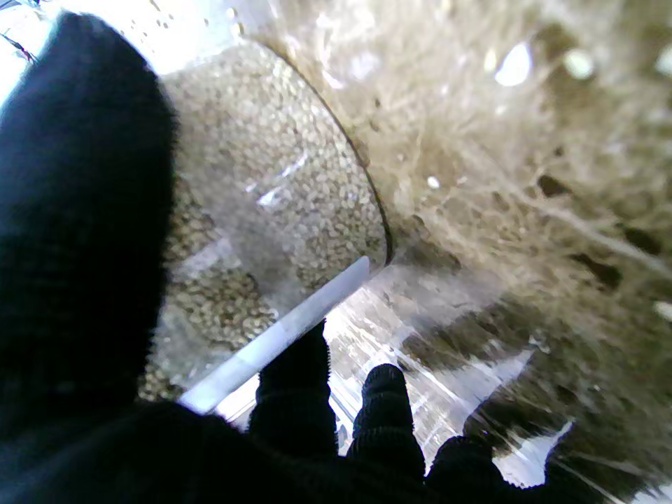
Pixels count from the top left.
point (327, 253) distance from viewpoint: 9.3 centimetres
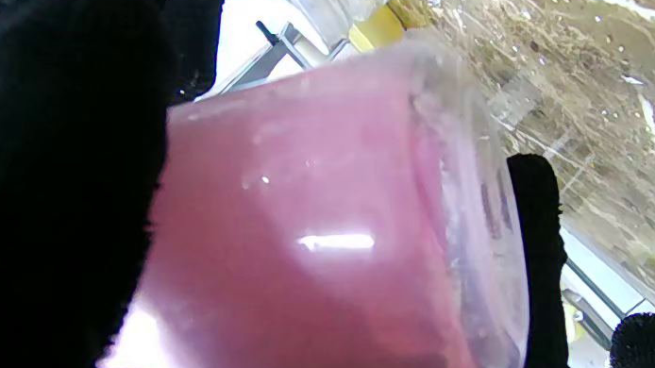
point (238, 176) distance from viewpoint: 7.9 centimetres
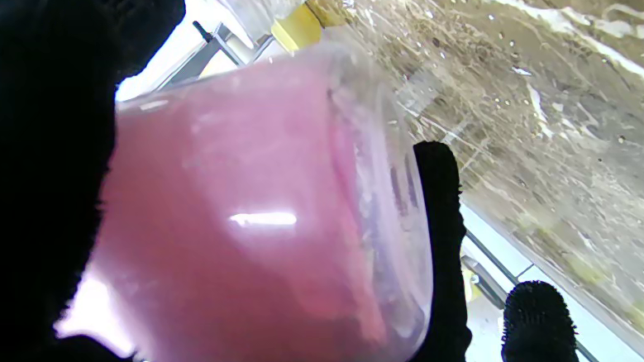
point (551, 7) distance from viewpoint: 16.8 centimetres
